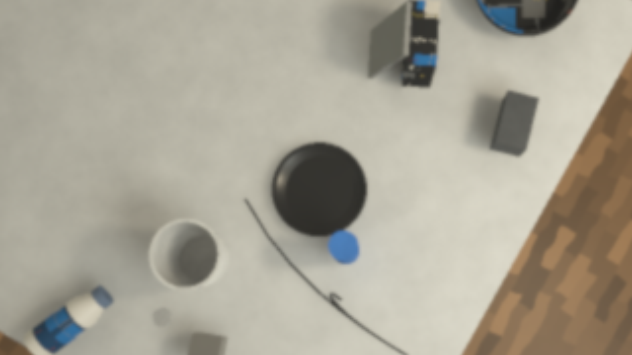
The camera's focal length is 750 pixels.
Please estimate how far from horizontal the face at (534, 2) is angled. about 0°
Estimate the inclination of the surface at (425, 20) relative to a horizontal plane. about 0°
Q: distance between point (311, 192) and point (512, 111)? about 0.294 metres
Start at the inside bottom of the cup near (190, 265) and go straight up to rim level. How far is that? about 0.094 metres
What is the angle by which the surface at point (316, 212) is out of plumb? about 90°
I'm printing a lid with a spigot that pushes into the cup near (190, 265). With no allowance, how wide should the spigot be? about 0.082 metres
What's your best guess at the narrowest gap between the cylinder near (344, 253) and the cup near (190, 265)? about 0.133 metres
